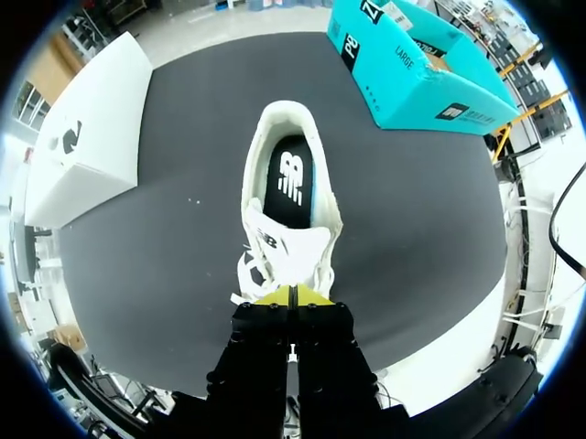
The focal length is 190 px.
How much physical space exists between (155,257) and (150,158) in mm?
160

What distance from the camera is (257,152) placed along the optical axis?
180 millimetres

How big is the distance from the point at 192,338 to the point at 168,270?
0.11 m

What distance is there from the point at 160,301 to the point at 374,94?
0.46 metres

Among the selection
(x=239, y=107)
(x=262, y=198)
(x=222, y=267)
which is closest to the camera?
(x=262, y=198)

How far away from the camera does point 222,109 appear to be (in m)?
0.26

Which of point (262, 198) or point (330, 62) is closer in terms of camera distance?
point (262, 198)

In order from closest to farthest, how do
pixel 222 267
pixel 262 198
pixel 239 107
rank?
pixel 262 198
pixel 222 267
pixel 239 107

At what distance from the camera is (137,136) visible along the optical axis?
23.8 cm

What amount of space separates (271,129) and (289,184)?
67 mm

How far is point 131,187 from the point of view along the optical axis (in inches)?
9.18

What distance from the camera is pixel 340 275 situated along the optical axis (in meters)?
0.25

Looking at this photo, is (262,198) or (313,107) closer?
(262,198)

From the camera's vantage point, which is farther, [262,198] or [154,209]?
[154,209]

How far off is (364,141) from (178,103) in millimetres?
326

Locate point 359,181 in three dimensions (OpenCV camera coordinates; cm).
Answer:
(9.1, -4.9, 26.1)

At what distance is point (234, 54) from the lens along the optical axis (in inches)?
10.71

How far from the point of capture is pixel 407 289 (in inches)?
9.89

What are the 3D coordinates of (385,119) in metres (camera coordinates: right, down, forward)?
(0.138, -0.146, 0.243)

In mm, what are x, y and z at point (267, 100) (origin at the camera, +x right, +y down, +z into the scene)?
(-42, -182, 265)

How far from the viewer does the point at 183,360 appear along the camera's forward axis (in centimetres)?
21.8

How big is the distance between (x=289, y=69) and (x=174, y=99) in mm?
217

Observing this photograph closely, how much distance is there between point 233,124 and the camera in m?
0.26
